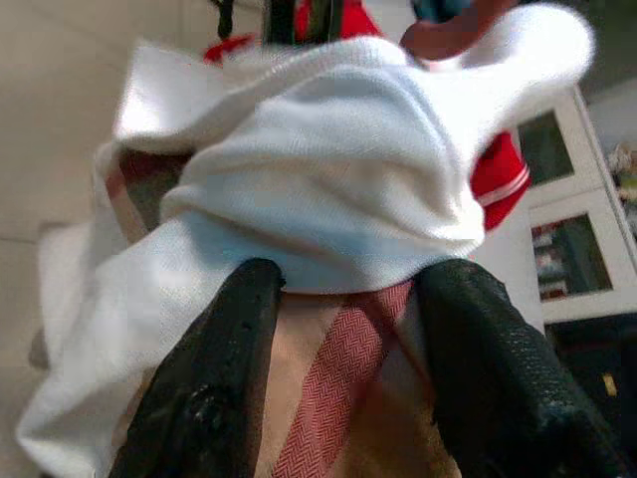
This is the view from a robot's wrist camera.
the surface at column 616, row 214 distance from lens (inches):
41.2
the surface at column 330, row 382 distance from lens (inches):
3.7
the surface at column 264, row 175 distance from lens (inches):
3.7
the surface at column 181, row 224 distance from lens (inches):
4.1
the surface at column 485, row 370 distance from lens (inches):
2.5
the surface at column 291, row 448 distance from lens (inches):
3.4
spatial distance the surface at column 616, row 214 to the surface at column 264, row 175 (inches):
49.1
